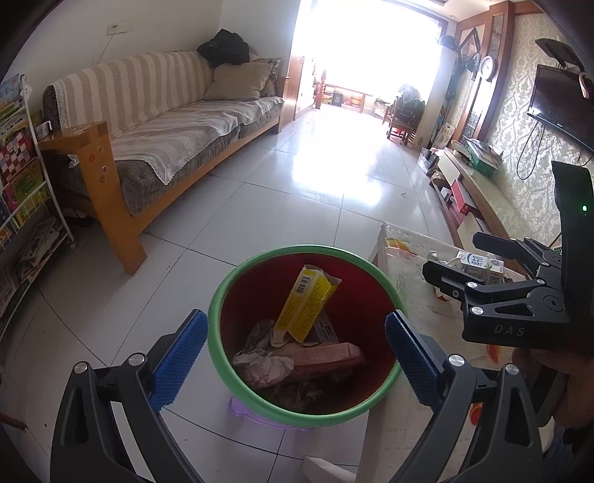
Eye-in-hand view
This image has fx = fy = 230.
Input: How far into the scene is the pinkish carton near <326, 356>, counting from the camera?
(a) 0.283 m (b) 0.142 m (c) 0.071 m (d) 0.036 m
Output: (a) 0.283 m
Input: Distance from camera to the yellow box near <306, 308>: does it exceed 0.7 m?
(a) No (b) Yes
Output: (a) No
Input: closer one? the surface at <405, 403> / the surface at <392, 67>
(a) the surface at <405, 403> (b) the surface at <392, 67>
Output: (a) the surface at <405, 403>
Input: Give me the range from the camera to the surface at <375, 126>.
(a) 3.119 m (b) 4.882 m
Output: (a) 3.119 m
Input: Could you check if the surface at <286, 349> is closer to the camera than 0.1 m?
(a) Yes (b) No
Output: (b) No
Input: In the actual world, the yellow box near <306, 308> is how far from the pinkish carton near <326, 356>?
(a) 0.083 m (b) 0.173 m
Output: (a) 0.083 m
